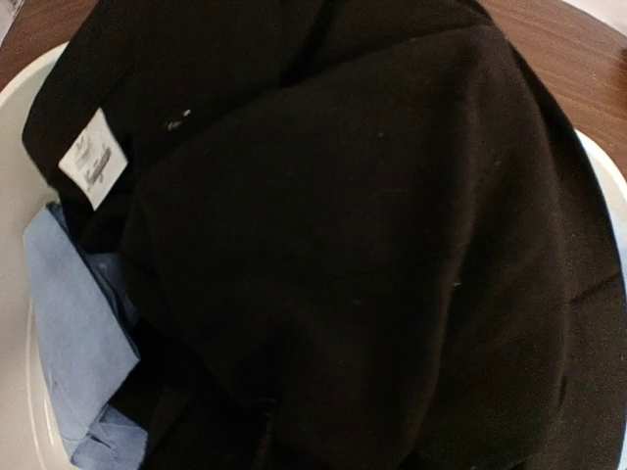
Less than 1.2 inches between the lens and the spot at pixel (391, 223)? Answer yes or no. No
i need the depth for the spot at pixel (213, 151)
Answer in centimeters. 8 centimeters
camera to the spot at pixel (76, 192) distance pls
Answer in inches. 4 inches
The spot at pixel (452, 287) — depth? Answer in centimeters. 7 centimeters
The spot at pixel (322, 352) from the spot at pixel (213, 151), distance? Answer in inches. 2 inches
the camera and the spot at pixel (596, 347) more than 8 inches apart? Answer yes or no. No
